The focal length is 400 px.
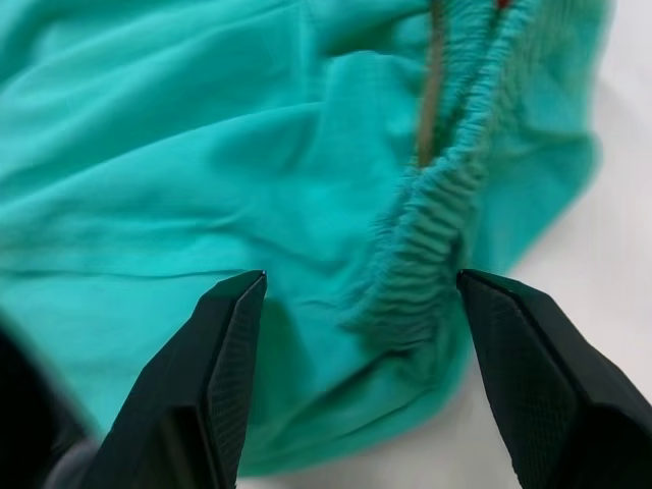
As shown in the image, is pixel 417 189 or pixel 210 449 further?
pixel 417 189

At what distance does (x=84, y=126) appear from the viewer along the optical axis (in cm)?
11.8

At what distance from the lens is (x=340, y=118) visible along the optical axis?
113mm

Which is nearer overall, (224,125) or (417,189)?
(417,189)

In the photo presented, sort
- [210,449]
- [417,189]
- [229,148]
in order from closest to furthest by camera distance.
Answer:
1. [210,449]
2. [417,189]
3. [229,148]

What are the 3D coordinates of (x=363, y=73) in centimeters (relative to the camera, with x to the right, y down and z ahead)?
(1.2, -4.8, 11.3)

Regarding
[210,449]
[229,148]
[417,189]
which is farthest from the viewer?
[229,148]

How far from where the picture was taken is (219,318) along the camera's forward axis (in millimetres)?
73

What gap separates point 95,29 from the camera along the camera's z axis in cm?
13.4

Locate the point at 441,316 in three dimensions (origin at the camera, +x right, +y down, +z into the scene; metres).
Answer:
(0.030, 0.018, 0.099)

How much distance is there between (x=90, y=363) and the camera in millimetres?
106

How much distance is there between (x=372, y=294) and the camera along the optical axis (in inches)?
3.72

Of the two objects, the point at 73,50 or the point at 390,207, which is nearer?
the point at 390,207

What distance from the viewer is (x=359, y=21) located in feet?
0.38

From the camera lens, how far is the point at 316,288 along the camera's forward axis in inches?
4.17

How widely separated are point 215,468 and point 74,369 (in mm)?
66

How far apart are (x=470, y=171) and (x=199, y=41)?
89mm

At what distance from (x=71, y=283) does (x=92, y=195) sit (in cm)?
2.6

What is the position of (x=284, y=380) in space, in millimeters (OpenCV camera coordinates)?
(-9, 35, 102)

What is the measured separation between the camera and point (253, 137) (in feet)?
0.37

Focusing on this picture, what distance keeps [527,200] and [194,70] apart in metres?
0.10

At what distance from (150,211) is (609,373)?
10.9 cm

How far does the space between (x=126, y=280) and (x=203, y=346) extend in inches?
2.24
